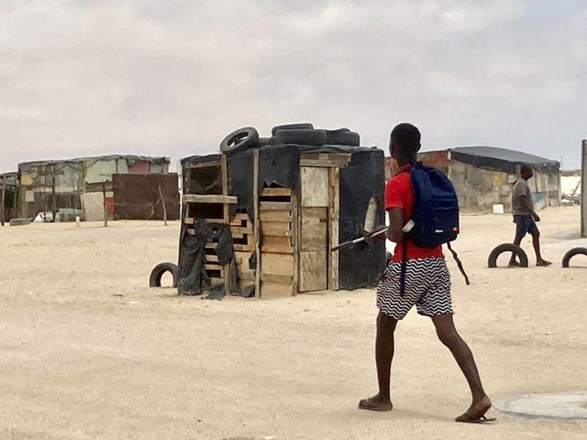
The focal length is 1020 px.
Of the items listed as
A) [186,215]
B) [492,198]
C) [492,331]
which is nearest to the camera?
[492,331]

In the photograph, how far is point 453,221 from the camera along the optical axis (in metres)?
6.09

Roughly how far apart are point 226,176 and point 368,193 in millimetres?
2184

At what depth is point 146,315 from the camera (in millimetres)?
12140

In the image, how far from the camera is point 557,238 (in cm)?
2652

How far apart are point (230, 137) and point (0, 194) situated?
1476 inches

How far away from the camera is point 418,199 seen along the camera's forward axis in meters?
6.03

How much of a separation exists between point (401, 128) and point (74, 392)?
2.82 metres

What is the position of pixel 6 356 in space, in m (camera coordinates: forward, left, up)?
(8.60, 2.41, -1.14)

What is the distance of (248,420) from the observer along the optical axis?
605cm

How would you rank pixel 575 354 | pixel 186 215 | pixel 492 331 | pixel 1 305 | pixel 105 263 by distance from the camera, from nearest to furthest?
1. pixel 575 354
2. pixel 492 331
3. pixel 1 305
4. pixel 186 215
5. pixel 105 263

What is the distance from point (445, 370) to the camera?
26.9 ft

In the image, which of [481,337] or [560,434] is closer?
[560,434]

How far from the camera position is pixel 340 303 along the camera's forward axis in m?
13.7

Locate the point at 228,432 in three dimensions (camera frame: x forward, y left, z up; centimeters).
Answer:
(569, 36, -119)

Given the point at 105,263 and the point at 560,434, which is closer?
the point at 560,434

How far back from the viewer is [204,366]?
26.6ft

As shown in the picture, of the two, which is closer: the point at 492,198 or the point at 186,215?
the point at 186,215

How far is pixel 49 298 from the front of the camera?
14538 mm

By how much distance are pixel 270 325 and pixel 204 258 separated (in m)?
4.28

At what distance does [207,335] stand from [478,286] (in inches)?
242

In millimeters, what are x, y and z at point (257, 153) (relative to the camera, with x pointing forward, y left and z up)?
(14661, 510, 955)

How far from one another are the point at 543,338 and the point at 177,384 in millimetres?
4325
